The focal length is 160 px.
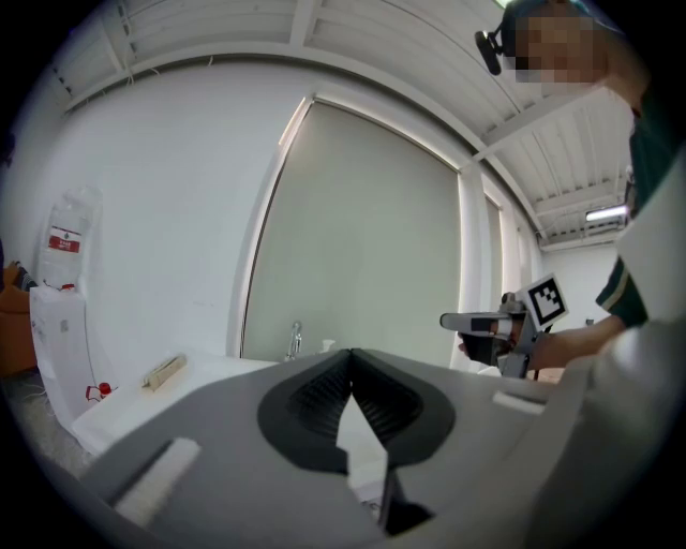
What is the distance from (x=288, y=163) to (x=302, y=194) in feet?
0.755

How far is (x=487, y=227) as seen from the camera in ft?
3.946

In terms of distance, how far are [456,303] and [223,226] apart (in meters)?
1.608

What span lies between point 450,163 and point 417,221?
992mm

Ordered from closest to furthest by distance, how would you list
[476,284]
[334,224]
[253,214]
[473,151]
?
1. [253,214]
2. [334,224]
3. [476,284]
4. [473,151]

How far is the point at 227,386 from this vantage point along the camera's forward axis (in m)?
0.055

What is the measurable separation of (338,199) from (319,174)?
197mm

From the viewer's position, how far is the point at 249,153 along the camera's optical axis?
58.0 cm

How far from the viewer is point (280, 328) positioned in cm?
73.6

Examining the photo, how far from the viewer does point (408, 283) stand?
3.326ft

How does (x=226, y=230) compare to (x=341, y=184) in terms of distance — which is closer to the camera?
(x=226, y=230)

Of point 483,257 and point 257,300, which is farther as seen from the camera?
point 483,257

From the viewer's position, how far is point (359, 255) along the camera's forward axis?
0.906 m

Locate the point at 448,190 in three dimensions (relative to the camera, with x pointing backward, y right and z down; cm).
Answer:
(-127.5, 97.0, -79.4)

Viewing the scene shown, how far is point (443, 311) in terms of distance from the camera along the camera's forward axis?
112.3 cm

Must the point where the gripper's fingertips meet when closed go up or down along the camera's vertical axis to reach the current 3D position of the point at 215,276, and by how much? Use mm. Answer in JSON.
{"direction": "up", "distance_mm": 47}

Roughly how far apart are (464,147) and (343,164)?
1.469 meters

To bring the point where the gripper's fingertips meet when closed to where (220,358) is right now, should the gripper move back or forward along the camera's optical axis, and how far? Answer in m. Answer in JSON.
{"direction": "forward", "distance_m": 0.376}

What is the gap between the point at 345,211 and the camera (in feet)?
2.949

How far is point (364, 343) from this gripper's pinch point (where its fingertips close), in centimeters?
84.9

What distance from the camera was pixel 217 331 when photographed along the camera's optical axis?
1.655 feet

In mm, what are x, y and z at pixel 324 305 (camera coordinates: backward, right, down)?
(-818, -110, 159)

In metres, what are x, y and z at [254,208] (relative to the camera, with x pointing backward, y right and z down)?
(-0.611, -0.389, -0.282)

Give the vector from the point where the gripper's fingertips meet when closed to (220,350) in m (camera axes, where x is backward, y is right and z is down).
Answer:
(-0.391, -0.493, 0.241)

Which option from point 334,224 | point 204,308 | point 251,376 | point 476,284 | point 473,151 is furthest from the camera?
point 473,151

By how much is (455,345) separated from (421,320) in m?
0.512

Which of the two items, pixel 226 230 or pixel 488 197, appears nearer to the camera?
pixel 226 230
